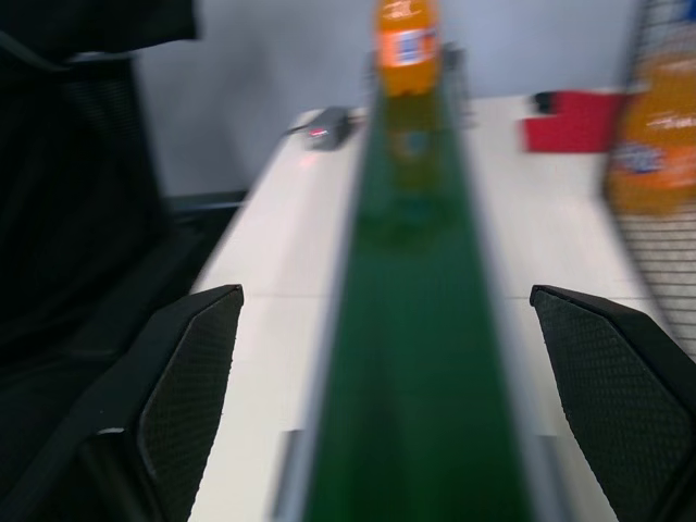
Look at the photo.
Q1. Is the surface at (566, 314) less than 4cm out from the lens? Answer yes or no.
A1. No.

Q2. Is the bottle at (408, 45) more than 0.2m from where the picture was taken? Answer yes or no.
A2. Yes.

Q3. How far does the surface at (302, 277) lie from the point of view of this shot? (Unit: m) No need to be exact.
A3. 0.38m.

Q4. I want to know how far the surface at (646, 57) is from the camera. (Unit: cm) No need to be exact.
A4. 31cm.

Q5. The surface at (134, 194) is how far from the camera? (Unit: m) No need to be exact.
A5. 0.77m.

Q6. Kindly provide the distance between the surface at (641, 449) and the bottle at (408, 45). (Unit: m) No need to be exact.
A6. 0.41m.

